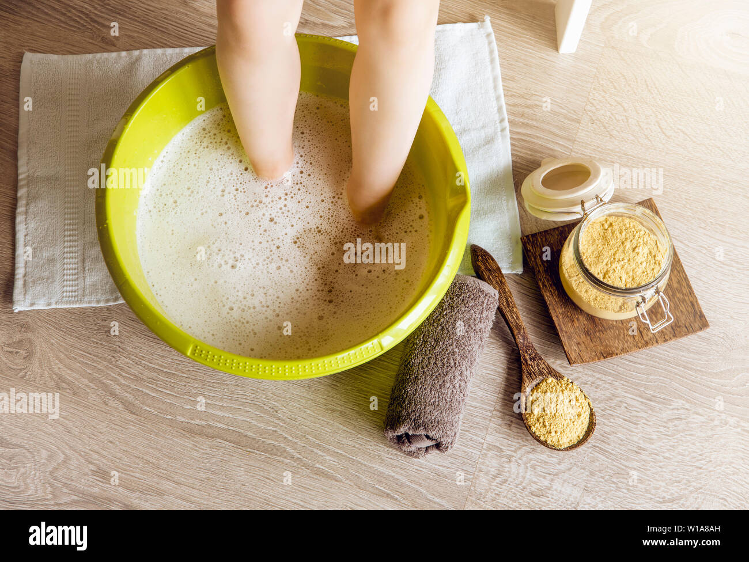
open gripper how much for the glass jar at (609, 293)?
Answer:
4 inches.
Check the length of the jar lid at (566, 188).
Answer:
3 inches.
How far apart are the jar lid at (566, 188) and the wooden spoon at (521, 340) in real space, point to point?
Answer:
6 inches.
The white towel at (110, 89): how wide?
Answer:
10 inches.
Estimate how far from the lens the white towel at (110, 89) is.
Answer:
32 inches.
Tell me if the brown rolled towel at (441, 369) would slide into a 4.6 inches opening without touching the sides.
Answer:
Yes.
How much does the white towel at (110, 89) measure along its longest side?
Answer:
19 inches.
